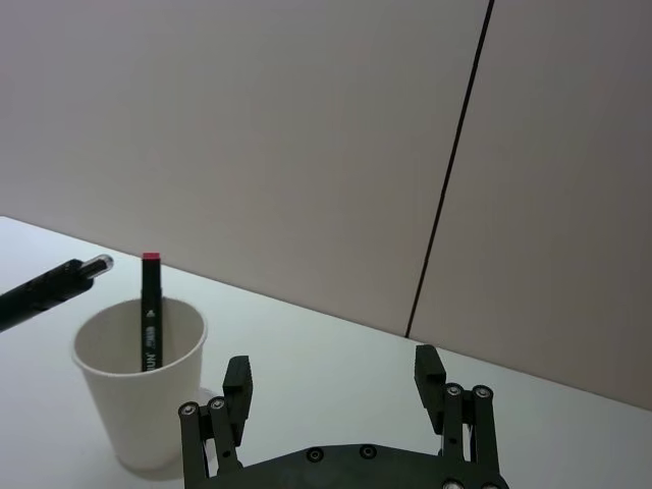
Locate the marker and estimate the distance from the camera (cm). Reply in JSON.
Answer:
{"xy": [151, 320], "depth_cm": 30.9}

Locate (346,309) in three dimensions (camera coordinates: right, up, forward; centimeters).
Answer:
(3.0, -8.3, 51.5)

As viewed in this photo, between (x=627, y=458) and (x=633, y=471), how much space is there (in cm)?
1.2

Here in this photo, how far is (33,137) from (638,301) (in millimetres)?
779

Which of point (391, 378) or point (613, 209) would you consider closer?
point (613, 209)

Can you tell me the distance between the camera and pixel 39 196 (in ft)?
2.023

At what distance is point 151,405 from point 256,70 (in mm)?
342

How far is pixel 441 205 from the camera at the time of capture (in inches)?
16.78

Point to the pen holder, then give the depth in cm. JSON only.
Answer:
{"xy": [137, 406], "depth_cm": 26.6}

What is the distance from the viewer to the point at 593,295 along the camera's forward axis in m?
0.407

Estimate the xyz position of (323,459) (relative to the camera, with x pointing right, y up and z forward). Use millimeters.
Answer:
(0, -63, 116)

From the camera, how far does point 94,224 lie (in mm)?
604

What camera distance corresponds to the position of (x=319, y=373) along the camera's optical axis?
0.433 m

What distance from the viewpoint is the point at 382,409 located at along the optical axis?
403mm

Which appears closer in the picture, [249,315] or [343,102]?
[343,102]

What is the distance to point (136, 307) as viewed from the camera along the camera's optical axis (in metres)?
0.319

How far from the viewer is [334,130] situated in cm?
43.0

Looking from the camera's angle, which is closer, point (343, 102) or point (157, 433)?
point (157, 433)

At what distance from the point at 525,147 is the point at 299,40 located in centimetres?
24.6
